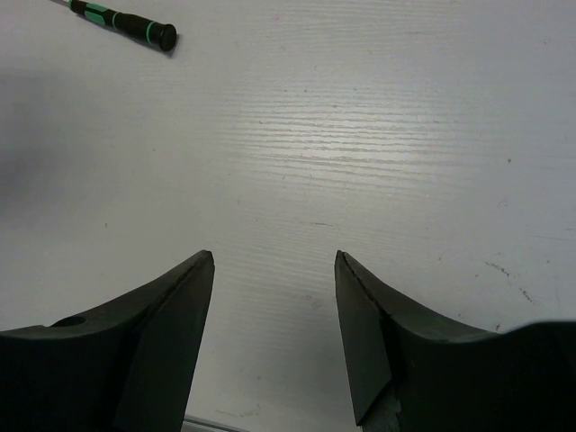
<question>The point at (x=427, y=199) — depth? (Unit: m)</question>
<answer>0.225 m.</answer>
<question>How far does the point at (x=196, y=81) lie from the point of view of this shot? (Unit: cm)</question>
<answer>26.2 cm.</answer>
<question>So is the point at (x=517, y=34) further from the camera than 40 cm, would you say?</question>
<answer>Nope.</answer>
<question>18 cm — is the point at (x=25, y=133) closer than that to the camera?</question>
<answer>Nope.</answer>
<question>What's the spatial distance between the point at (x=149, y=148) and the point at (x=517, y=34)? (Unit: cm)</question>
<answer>26.1 cm.</answer>
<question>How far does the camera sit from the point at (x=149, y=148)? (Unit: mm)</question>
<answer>271 mm.</answer>
